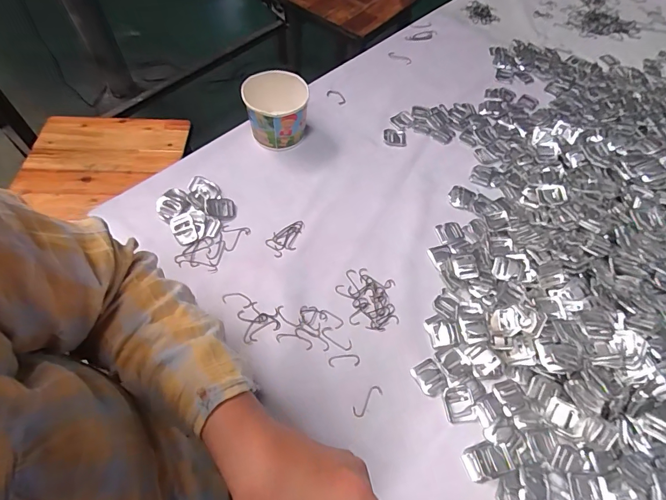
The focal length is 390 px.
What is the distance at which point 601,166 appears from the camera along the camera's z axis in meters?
0.547

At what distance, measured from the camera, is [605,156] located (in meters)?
0.554

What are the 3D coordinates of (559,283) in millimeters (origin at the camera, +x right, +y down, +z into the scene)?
(258, 38, 449)

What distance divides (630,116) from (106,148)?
0.932m

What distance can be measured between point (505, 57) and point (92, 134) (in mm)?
829

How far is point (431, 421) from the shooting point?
406 mm

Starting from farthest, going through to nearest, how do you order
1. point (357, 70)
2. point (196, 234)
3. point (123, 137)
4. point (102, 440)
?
point (123, 137) → point (357, 70) → point (196, 234) → point (102, 440)

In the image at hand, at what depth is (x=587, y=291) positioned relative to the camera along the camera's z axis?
44.4 centimetres

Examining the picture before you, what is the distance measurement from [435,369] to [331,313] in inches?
5.16

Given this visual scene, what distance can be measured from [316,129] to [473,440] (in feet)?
1.532

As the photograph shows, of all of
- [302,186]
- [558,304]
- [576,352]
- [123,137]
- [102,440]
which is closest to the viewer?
[102,440]

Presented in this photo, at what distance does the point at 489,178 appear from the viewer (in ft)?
1.894

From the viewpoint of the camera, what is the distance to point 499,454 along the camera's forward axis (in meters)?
0.386

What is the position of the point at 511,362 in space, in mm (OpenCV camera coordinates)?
(194, 122, 428)

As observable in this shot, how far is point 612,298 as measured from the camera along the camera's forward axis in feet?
1.417

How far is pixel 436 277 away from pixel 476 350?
9.8 cm

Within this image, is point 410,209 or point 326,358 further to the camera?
point 410,209

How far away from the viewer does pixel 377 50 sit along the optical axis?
0.728 m

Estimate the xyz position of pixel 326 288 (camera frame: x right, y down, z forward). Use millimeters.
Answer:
(-7, 47, 477)

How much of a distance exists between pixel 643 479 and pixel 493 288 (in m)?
0.222

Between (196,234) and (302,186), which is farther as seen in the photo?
(302,186)

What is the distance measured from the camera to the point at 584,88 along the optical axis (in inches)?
26.70
